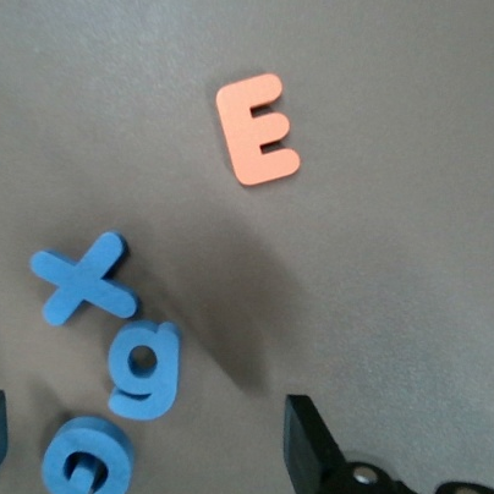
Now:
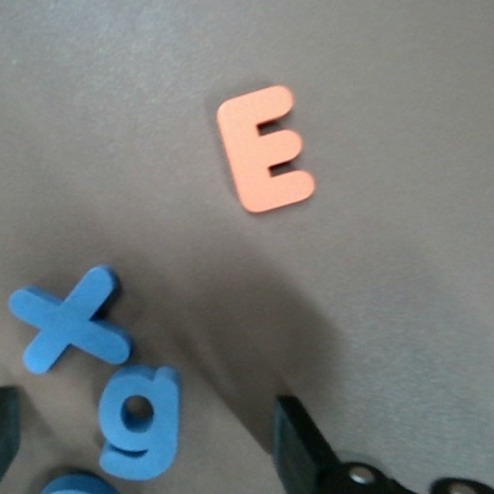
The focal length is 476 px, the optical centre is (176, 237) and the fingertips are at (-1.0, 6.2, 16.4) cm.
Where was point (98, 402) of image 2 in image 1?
[108, 351]
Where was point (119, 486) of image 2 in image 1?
[125, 424]
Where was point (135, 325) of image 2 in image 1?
[141, 284]
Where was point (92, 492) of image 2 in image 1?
[101, 430]
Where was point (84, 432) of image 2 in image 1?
[96, 377]
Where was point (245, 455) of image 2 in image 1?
[236, 402]
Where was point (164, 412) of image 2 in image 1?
[166, 361]
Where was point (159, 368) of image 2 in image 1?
[162, 323]
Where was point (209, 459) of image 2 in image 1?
[205, 404]
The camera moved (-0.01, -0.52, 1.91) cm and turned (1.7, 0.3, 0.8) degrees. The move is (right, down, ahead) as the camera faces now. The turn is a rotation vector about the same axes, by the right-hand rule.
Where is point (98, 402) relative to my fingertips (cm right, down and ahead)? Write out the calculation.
Match in image 1: (108, 351)
Lens distortion: small
Corrected for the turn = (108, 351) rotated by (-1.7, -0.3, -0.8) degrees = (107, 367)
Parallax in y = 367 - 402 = -35 px
Pixels from centre = 367 - 237 = 130 px
Depth = (focal length · move down - pixels from centre · move ahead) / parallax = (476 · (-0.52) - 130 · 1.91) / (-35) = (-247.52 - 248.3) / (-35) = -495.82 / (-35) = 14.2 cm
Right of the camera = (x - centre x) · depth / focal length = (98 - 176) · 14.2 / 476 = -2.3 cm
Down from the camera = (y - centre y) · depth / focal length = (402 - 237) · 14.2 / 476 = 4.9 cm
From the fingertips = (right, down, depth) - fingertips = (-2.3, 4.9, 14.2) - (-1.0, 6.2, 16.4) = (-1.3, -1.3, -2.2) cm
Would closing now pinch that exact spot? maybe
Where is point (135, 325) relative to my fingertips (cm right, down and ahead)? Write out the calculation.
Match in image 1: (141, 284)
Lens distortion: small
Corrected for the turn = (141, 284) rotated by (-1.7, -0.3, -0.8) degrees = (139, 299)
Parallax in y = 299 - 325 = -26 px
Pixels from centre = 299 - 237 = 62 px
Depth = (focal length · move down - pixels from centre · move ahead) / parallax = (476 · (-0.52) - 62 · 1.91) / (-26) = (-247.52 - 118.42) / (-26) = -365.94 / (-26) = 14.1 cm
Right of the camera = (x - centre x) · depth / focal length = (135 - 176) · 14.1 / 476 = -1.2 cm
Down from the camera = (y - centre y) · depth / focal length = (325 - 237) · 14.1 / 476 = 2.6 cm
From the fingertips = (right, down, depth) - fingertips = (-1.2, 2.6, 14.1) - (-1.0, 6.2, 16.4) = (-0.2, -3.6, -2.3) cm
Would closing now pinch that exact spot? no
